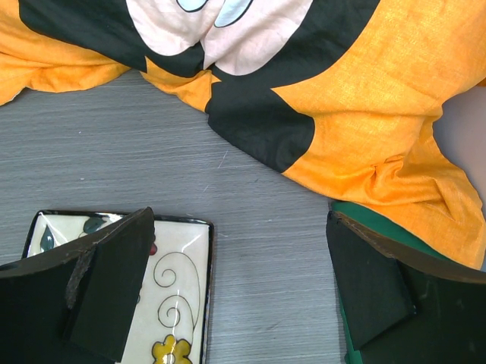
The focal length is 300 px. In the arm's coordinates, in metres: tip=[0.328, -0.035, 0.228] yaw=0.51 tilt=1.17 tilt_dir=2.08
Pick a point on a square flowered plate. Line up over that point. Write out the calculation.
Square flowered plate: at (168, 334)
Spot straight below the gripper: (240, 249)
Error right in the picture ≈ -0.077 m
Error up in the picture ≈ -0.092 m
Picture right, in the arm's axes = (cos(yaw), sin(yaw)) = (cos(0.51), sin(0.51)) = (0.873, 0.488)
Picture up, in the arm's axes = (-sin(yaw), cos(yaw)) = (-0.488, 0.873)
Move = error right × picture right + error up × picture up = -0.077 × (0.873, 0.488) + (-0.092) × (-0.488, 0.873) = (-0.022, -0.118) m
Goal = tip + move = (0.328, -0.035) + (-0.022, -0.118) = (0.306, -0.153) m
Length of the move = √((-0.022)² + (-0.118)²) = 0.120 m
Lined up before the move (within 0.02 m)? 0.120 ≥ 0.02, so no
